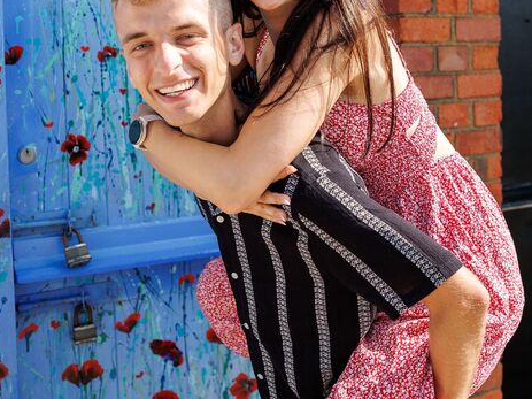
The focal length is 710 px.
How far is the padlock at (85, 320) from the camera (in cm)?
231.1
